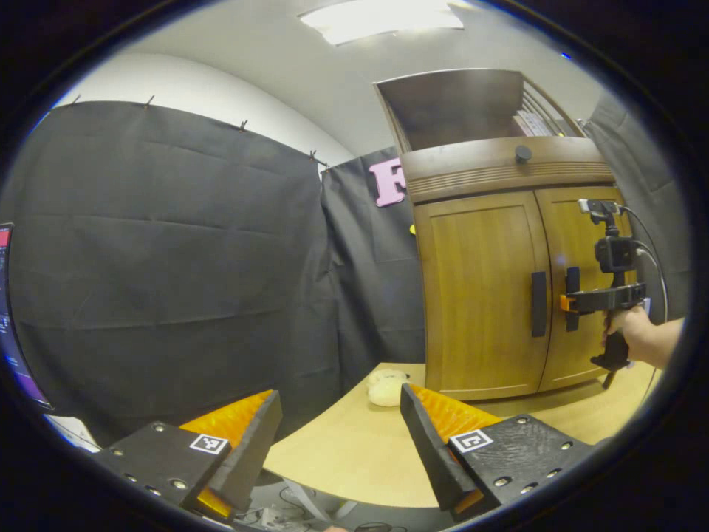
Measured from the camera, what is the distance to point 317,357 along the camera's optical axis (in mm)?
1369

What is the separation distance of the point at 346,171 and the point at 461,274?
1.539m

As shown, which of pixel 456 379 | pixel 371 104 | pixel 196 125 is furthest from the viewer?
pixel 371 104

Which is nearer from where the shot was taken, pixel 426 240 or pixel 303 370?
pixel 426 240

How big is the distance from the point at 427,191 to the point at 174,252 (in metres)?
1.091

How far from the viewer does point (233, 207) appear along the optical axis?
1158 mm

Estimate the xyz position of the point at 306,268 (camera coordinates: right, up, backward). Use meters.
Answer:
(-0.306, -0.019, -1.474)

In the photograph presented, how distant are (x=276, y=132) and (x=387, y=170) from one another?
1.079m

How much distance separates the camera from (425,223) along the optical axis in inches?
22.22

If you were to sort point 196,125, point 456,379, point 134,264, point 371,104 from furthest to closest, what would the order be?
point 371,104 > point 196,125 > point 134,264 > point 456,379

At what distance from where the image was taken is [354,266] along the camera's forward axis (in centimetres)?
156.9

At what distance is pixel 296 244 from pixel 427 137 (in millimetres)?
1052

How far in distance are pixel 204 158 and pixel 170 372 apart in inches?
52.40

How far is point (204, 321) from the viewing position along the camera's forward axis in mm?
930

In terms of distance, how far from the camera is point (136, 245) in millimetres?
728

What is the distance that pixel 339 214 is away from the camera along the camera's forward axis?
65.28 inches

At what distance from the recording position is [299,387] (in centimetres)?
121.6

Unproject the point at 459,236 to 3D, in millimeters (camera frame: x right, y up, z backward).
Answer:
(253, 81, -528)

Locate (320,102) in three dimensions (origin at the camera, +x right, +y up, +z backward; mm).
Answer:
(-339, 2235, -2178)

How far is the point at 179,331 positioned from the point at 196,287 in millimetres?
258

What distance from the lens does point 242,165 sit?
1250 millimetres

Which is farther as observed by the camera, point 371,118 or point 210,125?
point 371,118

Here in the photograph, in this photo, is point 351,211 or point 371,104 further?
point 371,104
